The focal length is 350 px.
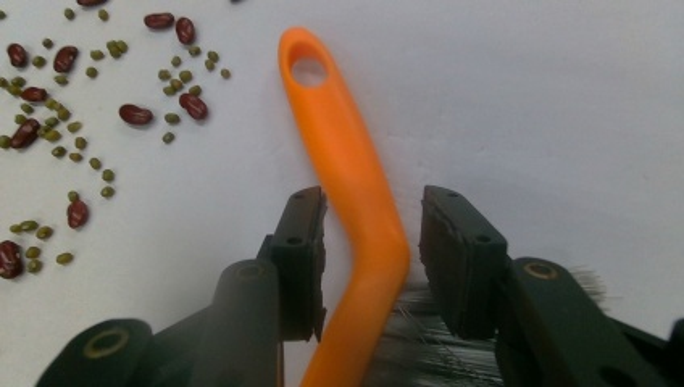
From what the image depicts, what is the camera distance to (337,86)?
14.3 cm

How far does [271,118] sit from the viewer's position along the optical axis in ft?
0.497

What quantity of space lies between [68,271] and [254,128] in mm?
91

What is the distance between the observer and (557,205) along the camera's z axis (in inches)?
5.14

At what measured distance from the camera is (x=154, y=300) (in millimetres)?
128

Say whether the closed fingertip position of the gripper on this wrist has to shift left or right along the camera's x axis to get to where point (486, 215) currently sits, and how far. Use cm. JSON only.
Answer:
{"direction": "right", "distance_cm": 4.5}

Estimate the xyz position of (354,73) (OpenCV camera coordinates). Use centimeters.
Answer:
(0.6, -5.3, 15.7)

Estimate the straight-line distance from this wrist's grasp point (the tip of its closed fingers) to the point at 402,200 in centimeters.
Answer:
2.7

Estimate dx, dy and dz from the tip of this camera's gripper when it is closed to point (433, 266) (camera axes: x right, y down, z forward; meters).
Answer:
(0.014, 0.012, -0.027)

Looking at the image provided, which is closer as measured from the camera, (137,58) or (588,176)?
(588,176)

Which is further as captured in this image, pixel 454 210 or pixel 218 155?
pixel 218 155

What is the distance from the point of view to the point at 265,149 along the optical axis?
14.6 cm

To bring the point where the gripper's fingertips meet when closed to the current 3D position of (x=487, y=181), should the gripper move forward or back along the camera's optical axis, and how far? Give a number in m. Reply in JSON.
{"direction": "forward", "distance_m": 0.023}

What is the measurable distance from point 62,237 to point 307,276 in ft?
0.409

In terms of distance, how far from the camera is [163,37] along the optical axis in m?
0.172

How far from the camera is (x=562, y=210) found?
130 millimetres

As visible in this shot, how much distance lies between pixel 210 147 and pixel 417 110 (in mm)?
89

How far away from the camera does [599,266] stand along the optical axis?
0.122 metres

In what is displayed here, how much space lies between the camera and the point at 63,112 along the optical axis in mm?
156

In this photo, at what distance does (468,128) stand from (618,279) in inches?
2.96

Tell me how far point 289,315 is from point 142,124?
0.409ft

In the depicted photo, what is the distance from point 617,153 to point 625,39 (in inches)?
2.29

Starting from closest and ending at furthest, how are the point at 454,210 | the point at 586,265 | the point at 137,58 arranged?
the point at 454,210 < the point at 586,265 < the point at 137,58

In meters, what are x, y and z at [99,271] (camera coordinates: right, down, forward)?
(-0.093, 0.030, 0.133)

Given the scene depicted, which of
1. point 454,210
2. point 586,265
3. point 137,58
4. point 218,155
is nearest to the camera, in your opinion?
point 454,210

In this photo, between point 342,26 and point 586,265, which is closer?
point 586,265

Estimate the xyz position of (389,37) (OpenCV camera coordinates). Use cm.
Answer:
(2.2, -7.2, 16.2)
